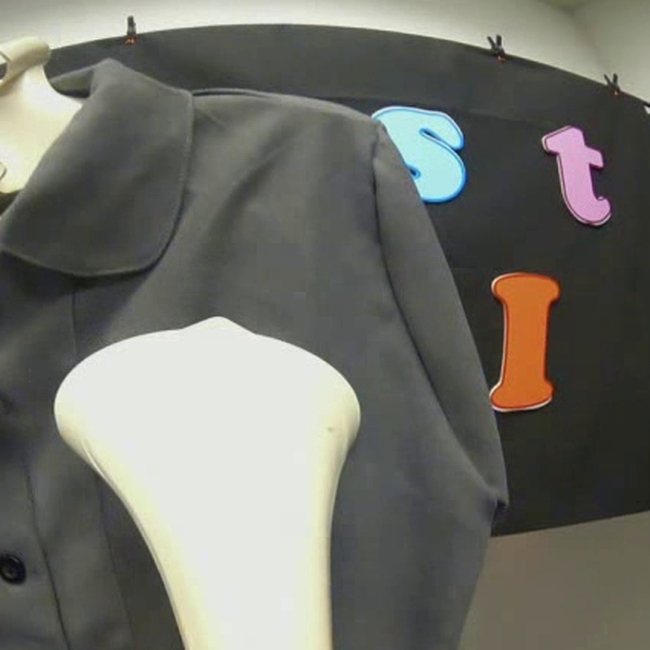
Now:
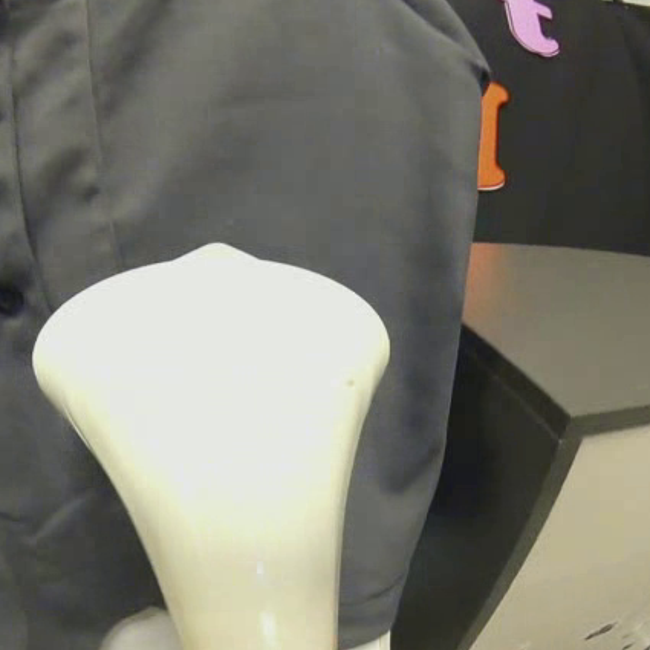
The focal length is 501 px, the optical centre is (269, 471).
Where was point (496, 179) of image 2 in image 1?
[542, 395]
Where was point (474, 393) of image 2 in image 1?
out of view
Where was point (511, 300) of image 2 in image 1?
[512, 641]
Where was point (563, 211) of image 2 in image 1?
[610, 413]
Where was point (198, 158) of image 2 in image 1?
hidden
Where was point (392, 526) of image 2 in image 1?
out of view
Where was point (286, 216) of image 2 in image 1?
hidden
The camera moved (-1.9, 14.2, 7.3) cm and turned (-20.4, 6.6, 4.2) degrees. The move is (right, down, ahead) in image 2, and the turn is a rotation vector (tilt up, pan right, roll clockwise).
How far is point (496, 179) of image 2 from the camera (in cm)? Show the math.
In image 1: (542, 395)
Lens distortion: too large to triangulate
Depth ≈ 83.5 cm
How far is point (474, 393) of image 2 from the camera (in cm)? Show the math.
In image 1: out of view, so can't triangulate
Depth ≈ 26.7 cm
